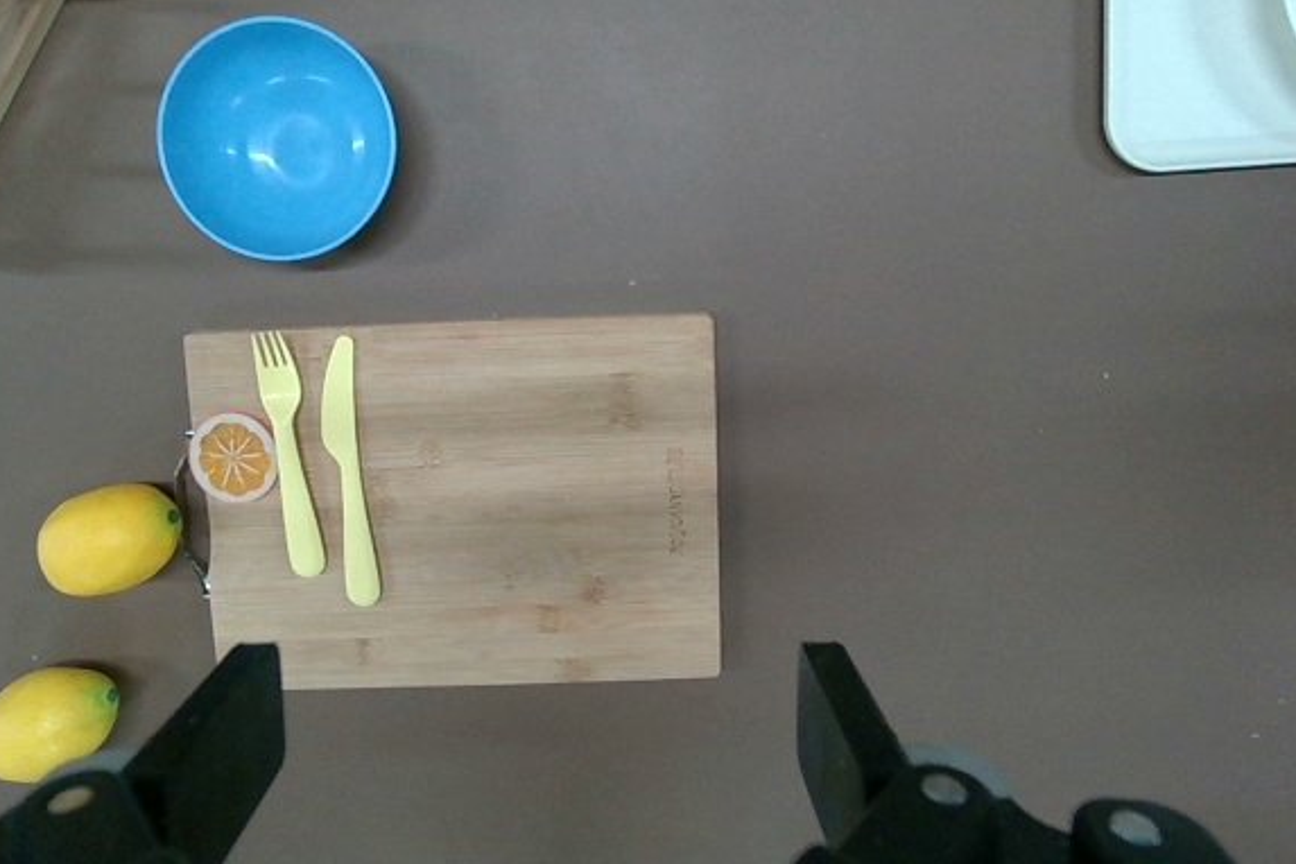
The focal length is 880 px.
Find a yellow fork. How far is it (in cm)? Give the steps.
Position in the image: (288, 458)
Opposite edges: (270, 330), (313, 575)
Size in pixels = sqrt((313 - 270)^2 + (575 - 330)^2) = 249 px
Real size: about 15.8 cm
Distance = focal length * real size / size in pixels = 880 * 15.8 / 249 = 55.8 cm
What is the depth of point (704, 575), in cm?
56.0
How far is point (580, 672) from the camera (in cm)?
56.8
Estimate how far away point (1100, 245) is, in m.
0.55
